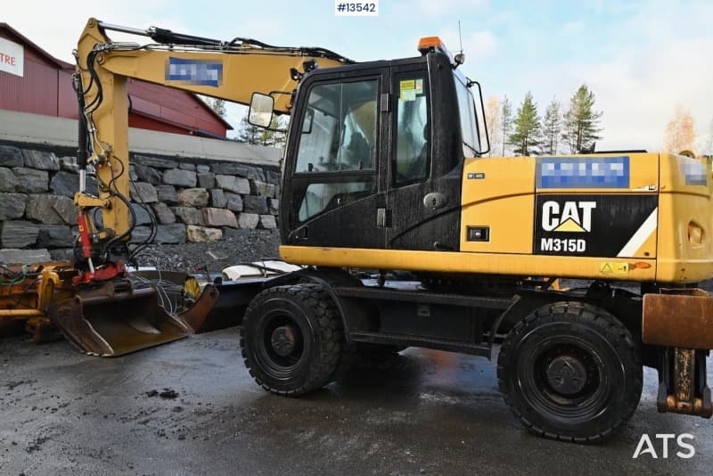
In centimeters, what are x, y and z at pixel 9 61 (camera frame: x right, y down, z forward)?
(-904, -459, 1487)

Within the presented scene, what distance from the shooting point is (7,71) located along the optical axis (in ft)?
48.3

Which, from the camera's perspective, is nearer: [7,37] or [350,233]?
[350,233]

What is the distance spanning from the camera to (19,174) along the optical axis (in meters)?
10.2

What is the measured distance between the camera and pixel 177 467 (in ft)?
11.1

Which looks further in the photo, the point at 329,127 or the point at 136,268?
the point at 136,268

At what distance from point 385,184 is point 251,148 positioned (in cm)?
1101

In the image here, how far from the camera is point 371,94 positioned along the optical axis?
450 centimetres

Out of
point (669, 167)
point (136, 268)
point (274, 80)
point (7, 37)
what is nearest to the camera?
point (669, 167)

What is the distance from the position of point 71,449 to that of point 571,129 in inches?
1274

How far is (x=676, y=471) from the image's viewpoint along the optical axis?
338 centimetres

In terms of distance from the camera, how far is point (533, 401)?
3881 mm

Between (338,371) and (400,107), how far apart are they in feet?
7.24

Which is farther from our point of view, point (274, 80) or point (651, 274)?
point (274, 80)

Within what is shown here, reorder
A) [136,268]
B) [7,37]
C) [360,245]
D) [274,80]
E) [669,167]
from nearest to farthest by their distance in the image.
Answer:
[669,167] → [360,245] → [274,80] → [136,268] → [7,37]

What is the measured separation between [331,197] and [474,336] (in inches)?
61.6

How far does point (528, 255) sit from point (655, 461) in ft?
4.88

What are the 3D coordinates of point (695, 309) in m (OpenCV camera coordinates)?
(2.08, 0.44, 3.51)

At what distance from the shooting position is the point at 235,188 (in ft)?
45.1

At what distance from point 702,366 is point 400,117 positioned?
2.70 metres

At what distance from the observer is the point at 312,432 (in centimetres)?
395

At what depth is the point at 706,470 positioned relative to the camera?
3.40m

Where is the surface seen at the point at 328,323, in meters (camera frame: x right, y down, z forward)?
(-0.23, 0.69, 4.60)
